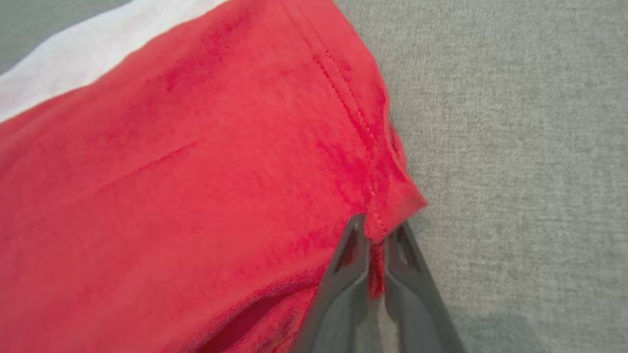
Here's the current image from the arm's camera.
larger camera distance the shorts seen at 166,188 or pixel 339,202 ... the shorts seen at 166,188
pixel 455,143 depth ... 110 millimetres
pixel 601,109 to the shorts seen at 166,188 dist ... 152 millimetres
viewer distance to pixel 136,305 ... 109 millimetres
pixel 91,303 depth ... 115 millimetres
